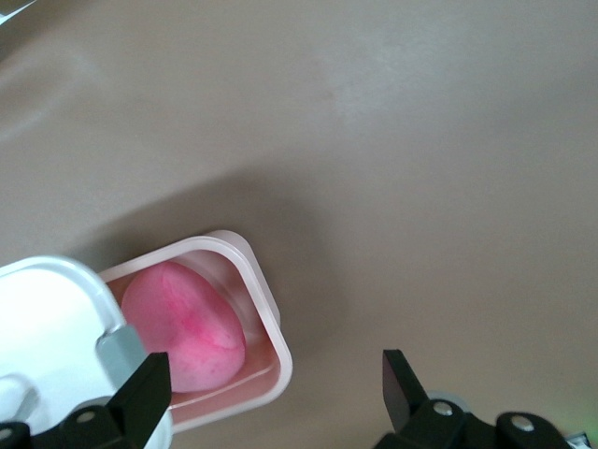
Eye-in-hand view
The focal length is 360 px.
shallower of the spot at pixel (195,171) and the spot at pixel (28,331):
The spot at pixel (28,331)
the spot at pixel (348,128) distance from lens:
0.52 m
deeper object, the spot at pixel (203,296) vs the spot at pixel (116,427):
The spot at pixel (203,296)
